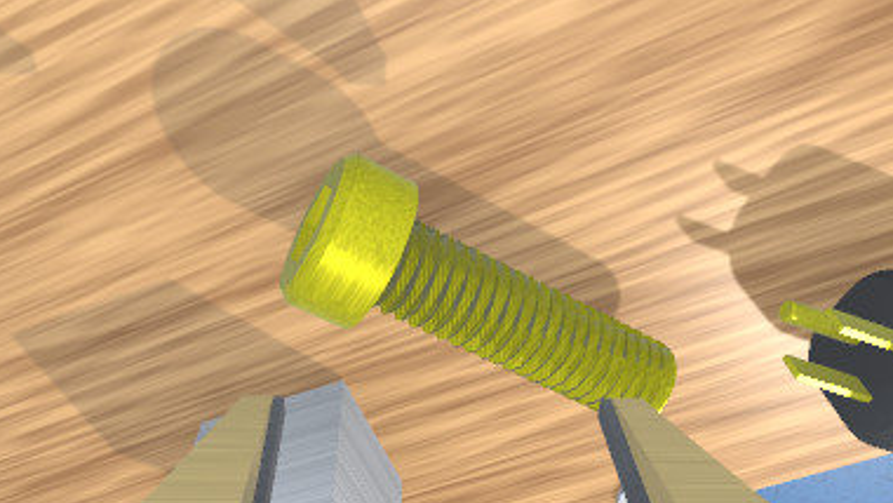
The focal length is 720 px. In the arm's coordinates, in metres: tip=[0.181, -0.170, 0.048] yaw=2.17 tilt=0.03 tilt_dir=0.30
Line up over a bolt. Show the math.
Bolt: pixel (459, 292)
Where the gripper would land: (435, 312)
Offset right in the picture ≈ 0.004 m
Offset up in the picture ≈ 0.006 m
Picture right, in the arm's axes = (cos(yaw), sin(yaw)) = (cos(2.17), sin(2.17)) = (-0.564, 0.826)
Picture up, in the arm's axes = (-sin(yaw), cos(yaw)) = (-0.826, -0.564)
Move = offset right · picture right + offset up · picture up = 0.004 · (-0.564, 0.826) + 0.006 · (-0.826, -0.564) = (-0.007, 0.000) m
New position = tip + move = (0.181, -0.170) + (-0.007, 0.000) = (0.174, -0.170) m
Distance to move = √((-0.007)² + 0.000²) = 0.007 m
Lined up to begin with (within 0.02 m)? 0.007 < 0.02, so yes
